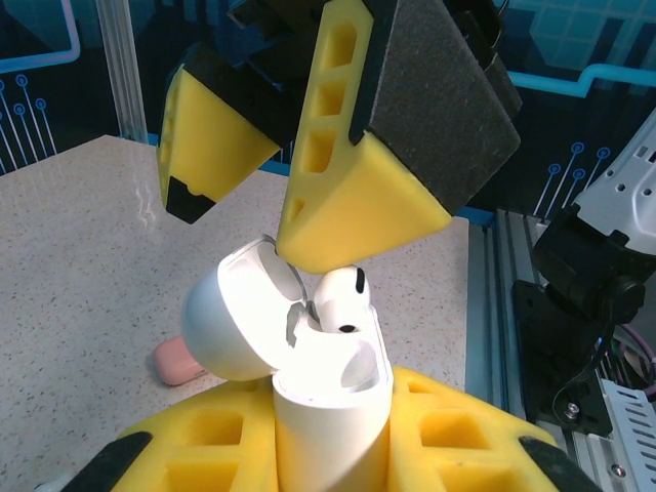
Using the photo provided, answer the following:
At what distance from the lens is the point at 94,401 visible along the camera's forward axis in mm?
321

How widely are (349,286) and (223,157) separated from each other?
0.11 meters

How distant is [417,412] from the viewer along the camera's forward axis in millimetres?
68

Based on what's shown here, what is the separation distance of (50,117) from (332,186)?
76.8cm

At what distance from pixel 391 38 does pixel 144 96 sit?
850 millimetres

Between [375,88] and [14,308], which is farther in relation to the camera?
[14,308]

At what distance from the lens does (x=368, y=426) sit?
6.3 centimetres

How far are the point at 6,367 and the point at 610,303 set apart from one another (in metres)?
0.51

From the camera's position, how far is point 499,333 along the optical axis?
1.471 feet

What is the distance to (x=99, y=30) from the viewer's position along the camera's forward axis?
0.71 m

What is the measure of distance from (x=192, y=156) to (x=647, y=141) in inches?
13.17

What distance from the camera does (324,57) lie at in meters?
0.09

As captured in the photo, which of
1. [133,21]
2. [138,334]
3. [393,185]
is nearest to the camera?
[393,185]

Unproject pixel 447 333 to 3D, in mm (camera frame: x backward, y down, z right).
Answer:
(-425, 94, 127)

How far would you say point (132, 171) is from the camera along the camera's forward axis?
0.66m

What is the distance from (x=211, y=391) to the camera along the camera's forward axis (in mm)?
75

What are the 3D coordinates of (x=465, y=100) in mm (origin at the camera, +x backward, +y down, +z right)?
(-91, -33, 32)

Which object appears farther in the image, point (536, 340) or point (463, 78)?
point (536, 340)

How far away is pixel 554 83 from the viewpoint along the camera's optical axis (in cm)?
56.9

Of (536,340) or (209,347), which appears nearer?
(209,347)

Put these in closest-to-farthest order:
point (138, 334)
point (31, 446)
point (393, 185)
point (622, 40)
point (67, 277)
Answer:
point (393, 185) → point (31, 446) → point (138, 334) → point (67, 277) → point (622, 40)

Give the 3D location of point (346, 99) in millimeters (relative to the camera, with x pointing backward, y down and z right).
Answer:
(-82, -30, 4)

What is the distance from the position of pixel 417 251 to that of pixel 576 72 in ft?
1.11
